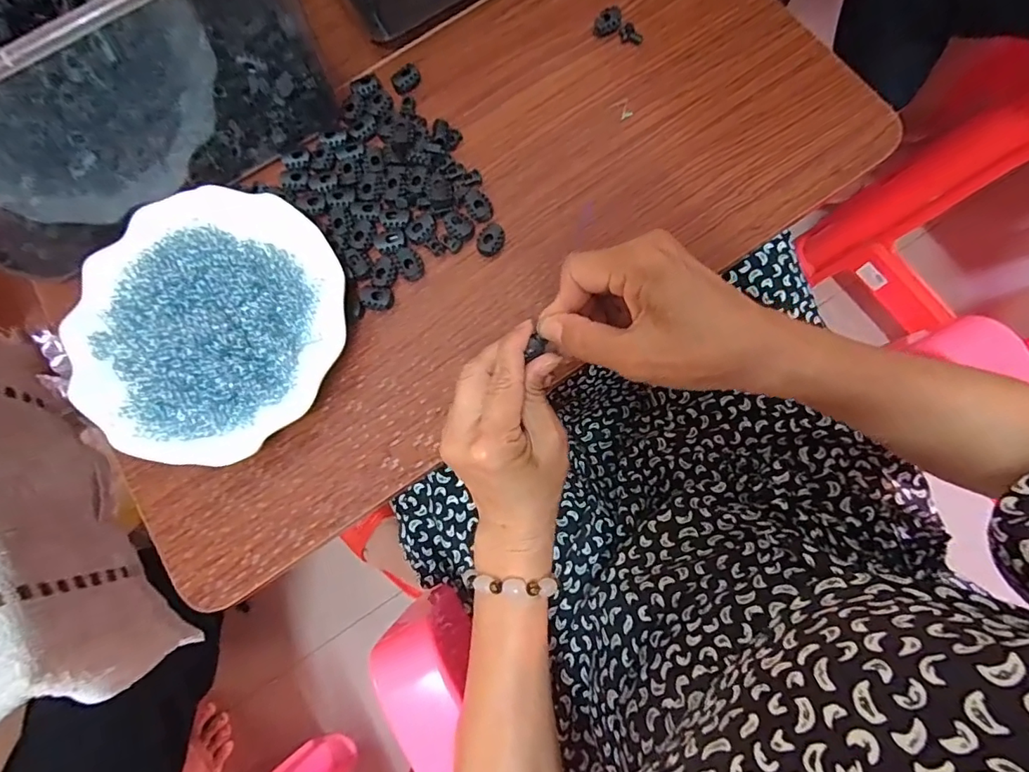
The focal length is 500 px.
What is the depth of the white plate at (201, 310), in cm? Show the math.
Edges: (58, 329), (346, 329)
True span ≈ 18.9 cm
Apparent span = 346 - 58 = 288 px
Distance = focal length * true span / apparent span = 500 * 18.9 / 288 = 32.8 cm
